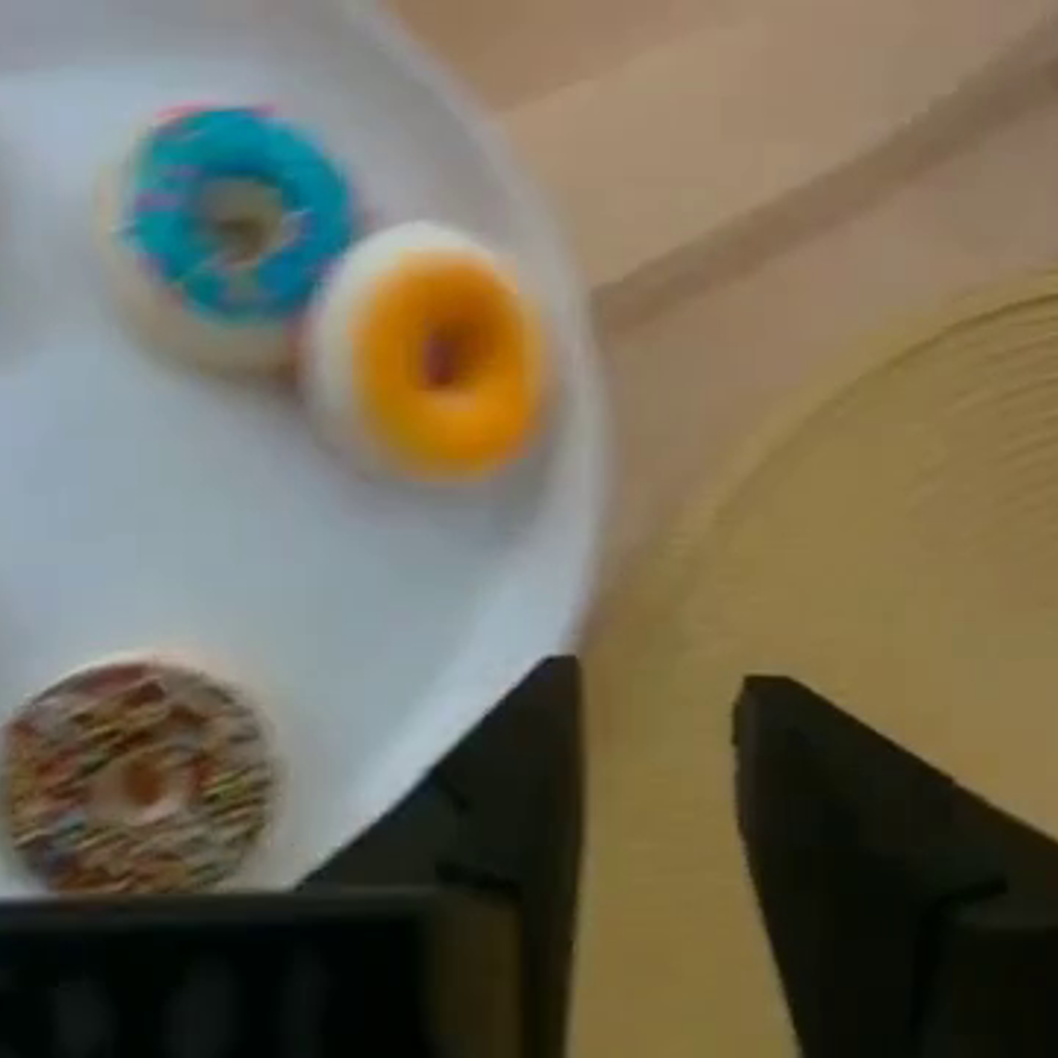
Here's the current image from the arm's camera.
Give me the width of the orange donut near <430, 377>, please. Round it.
5 centimetres
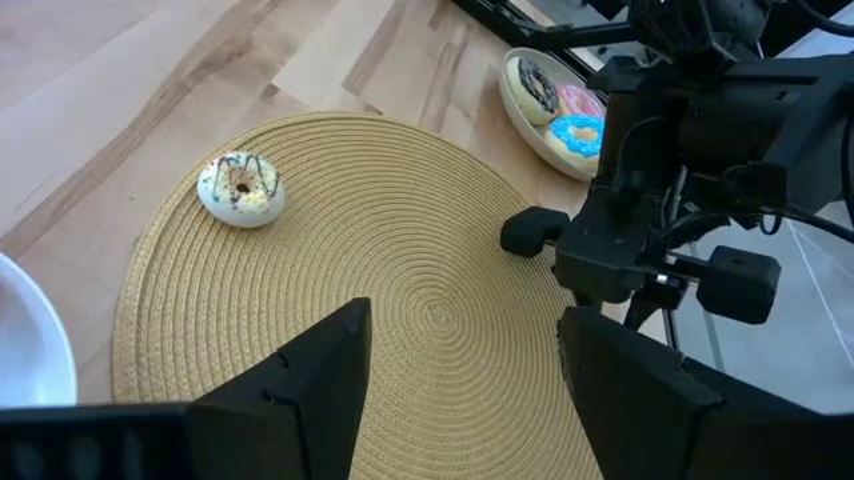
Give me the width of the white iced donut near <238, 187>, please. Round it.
5 centimetres
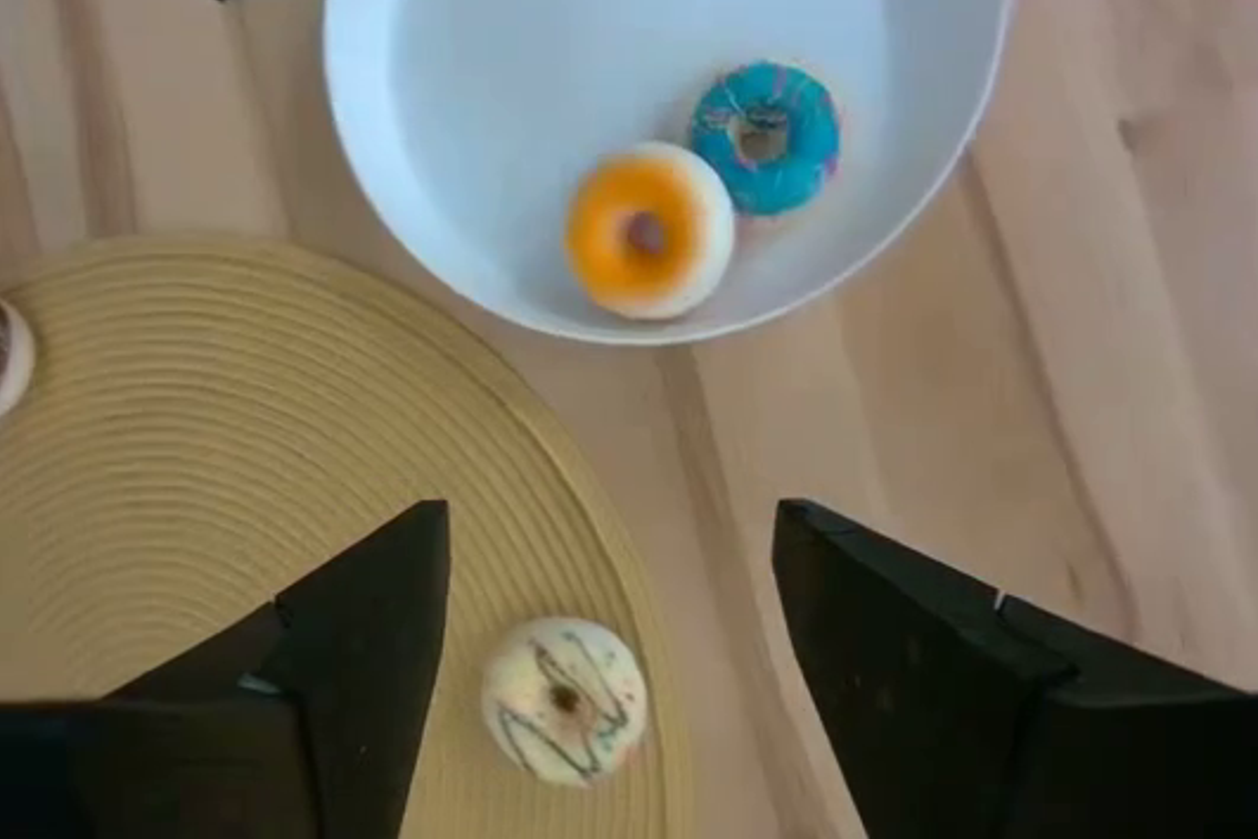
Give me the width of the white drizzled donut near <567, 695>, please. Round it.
5 centimetres
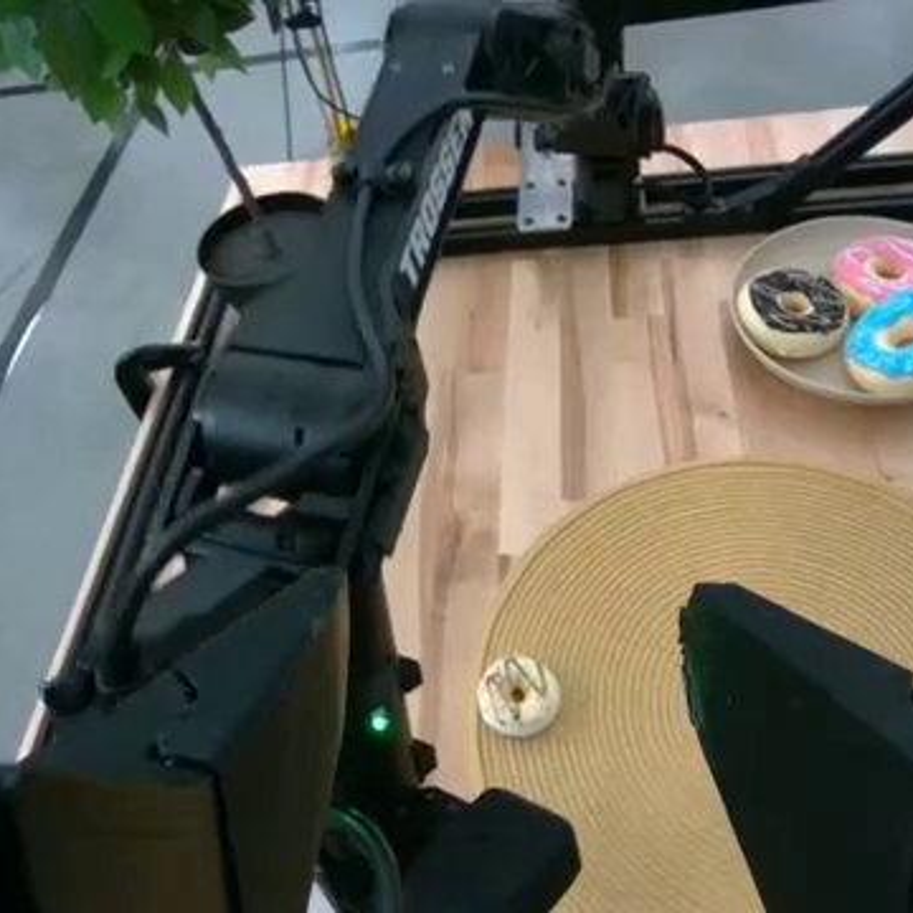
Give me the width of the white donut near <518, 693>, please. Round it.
5 centimetres
